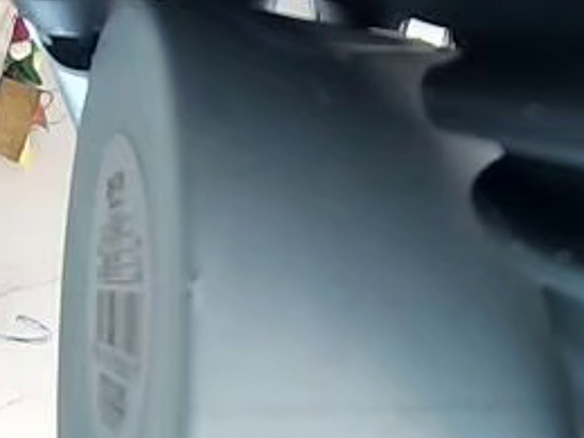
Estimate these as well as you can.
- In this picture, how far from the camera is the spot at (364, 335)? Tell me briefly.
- Estimated at 6.5 cm.
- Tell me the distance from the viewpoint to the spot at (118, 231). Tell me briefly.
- It's roughly 8.4 cm from the lens.
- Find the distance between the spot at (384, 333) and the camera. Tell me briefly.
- The camera is 6.5 cm from the spot at (384, 333).
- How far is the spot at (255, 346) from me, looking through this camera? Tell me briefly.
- 6.4 cm, roughly.
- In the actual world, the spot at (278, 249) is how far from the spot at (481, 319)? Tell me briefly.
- ~2.2 cm
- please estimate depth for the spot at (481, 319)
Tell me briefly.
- About 6.7 cm from the camera.
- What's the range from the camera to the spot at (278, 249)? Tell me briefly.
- Looks like 6.6 cm.
